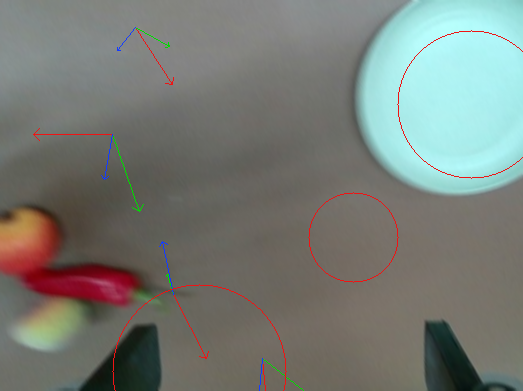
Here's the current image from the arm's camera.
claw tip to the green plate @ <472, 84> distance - 0.397 m.
